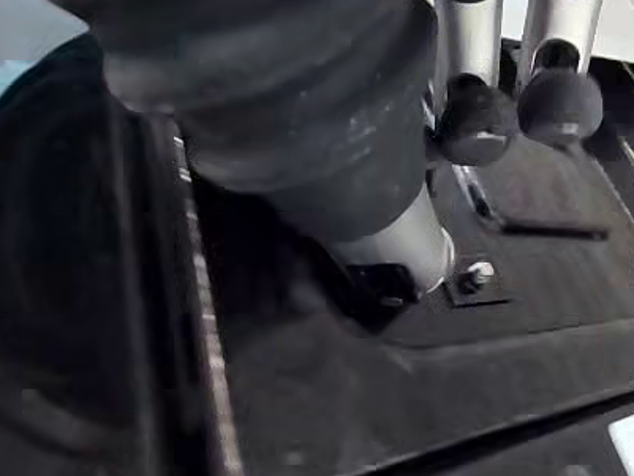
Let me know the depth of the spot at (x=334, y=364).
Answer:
8.5 centimeters
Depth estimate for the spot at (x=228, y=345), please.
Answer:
7.2 centimeters
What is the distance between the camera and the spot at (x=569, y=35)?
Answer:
12.0 centimeters
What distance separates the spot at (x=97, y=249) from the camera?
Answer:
7.4 centimeters
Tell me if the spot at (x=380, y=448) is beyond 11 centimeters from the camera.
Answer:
No
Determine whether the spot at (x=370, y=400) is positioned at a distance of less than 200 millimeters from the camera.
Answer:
Yes
